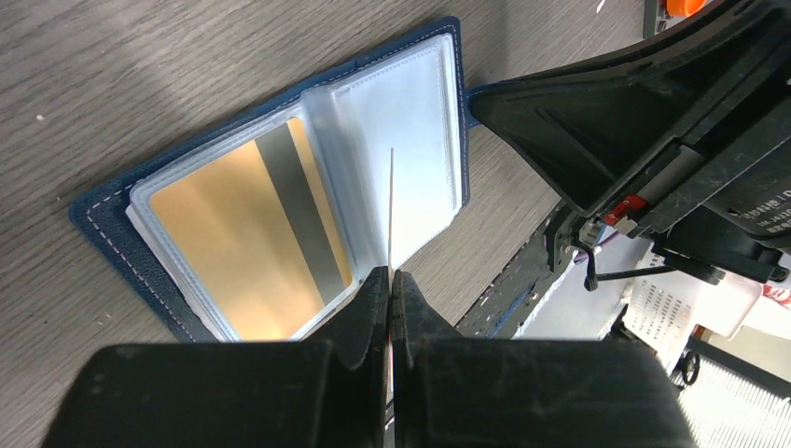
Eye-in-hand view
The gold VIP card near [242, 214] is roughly 2 inches across.
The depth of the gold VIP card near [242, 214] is 5 inches.
